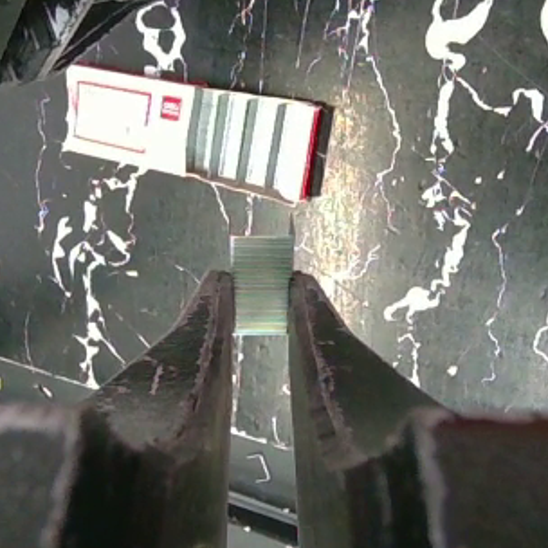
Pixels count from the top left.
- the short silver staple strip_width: 1.1cm.
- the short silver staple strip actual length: 2.0cm.
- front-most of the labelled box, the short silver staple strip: The short silver staple strip.
